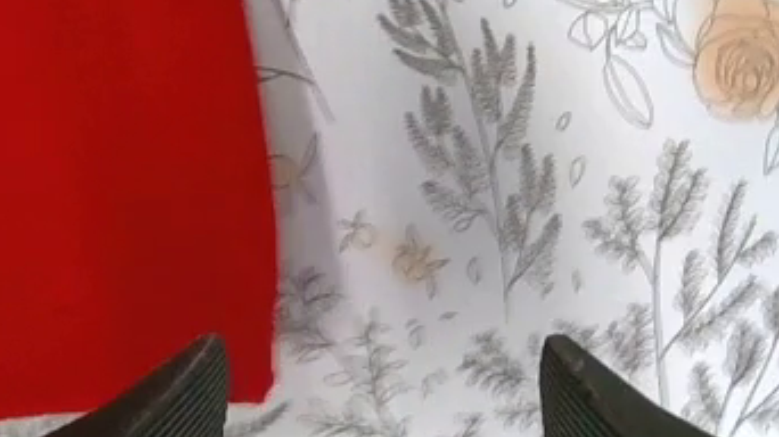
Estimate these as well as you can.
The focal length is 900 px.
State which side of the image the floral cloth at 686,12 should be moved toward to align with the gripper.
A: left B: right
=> A
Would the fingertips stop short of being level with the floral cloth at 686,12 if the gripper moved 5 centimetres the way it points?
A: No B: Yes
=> B
